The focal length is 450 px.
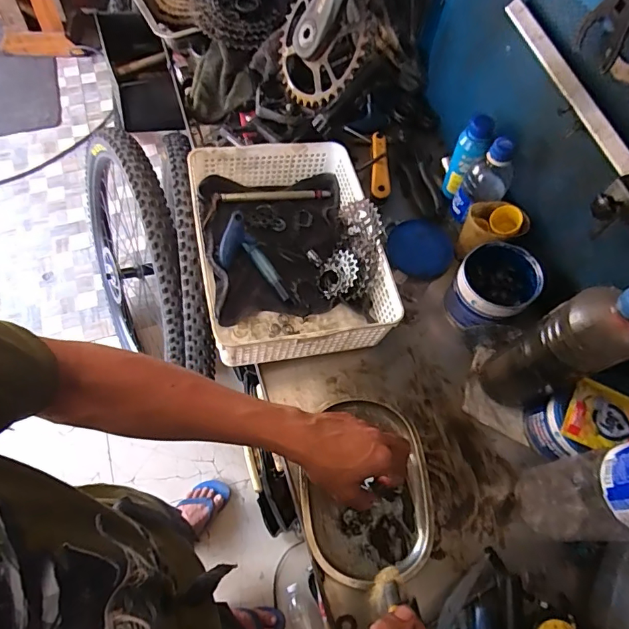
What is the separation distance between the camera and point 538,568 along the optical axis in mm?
548

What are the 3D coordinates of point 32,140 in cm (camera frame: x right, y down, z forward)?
(-116.7, -71.1, 183.0)

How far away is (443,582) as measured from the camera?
1.745ft

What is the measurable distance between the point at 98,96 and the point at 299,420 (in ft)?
6.944

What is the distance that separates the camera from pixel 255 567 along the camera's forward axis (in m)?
1.228

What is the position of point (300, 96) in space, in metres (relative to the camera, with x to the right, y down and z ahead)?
(-0.020, -0.269, 0.581)

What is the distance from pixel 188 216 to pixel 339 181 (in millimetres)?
331

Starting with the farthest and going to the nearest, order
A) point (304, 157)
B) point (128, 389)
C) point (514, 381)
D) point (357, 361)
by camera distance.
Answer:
point (304, 157), point (357, 361), point (514, 381), point (128, 389)

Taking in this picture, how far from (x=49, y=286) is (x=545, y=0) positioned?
5.289ft

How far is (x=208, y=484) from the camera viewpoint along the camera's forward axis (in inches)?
51.62

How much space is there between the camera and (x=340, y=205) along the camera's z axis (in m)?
0.742

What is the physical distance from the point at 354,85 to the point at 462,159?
0.214 meters

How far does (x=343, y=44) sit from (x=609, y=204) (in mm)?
329

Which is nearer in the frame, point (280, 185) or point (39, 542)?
point (39, 542)

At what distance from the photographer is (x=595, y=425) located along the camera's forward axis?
0.534 meters

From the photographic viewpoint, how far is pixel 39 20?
2.015 m

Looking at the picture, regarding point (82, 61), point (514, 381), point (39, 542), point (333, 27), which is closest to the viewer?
point (39, 542)

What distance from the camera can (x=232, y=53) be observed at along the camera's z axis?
0.796 metres

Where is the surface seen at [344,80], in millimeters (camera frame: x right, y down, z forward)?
(32, -266, 540)

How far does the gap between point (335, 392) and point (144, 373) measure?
29.0 cm

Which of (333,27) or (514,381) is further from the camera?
(514,381)

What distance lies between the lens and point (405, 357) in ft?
2.170
